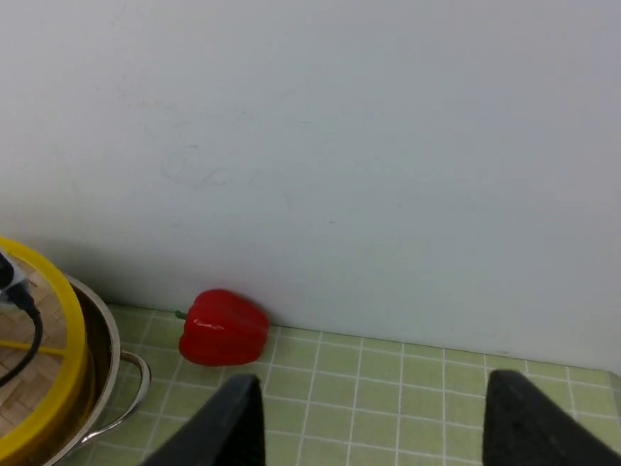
The 3D distance between point [335, 66] and point [239, 82] comes to 3.2 inches.
The estimated distance from point [368, 50] to point [363, 299] is 11.4 inches.
Taking depth into account, point [600, 87] and point [274, 111] are 10.3 inches apart.
Of point [433, 203] and point [600, 87], the one nearer the lens is point [600, 87].
The nearer to the camera, of point [239, 82] and point [363, 299], is point [239, 82].
